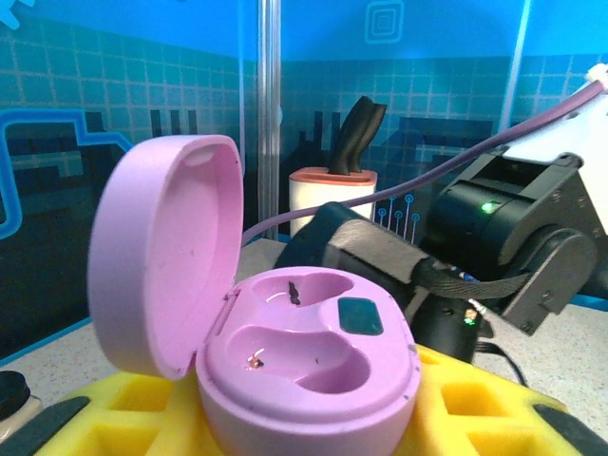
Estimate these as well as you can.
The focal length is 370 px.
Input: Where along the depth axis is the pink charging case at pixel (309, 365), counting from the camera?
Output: Approx. 6.8 cm.
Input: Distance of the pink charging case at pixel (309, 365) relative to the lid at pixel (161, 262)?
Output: Approx. 3.2 cm.
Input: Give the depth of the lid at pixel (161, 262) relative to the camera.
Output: Approx. 6.3 cm.
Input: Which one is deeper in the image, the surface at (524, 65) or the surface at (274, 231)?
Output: The surface at (274, 231).
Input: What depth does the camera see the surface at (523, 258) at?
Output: Approx. 17.4 cm.
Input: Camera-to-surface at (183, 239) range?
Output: Approx. 7.4 cm.
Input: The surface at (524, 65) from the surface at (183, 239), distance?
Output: Approx. 75.1 cm.
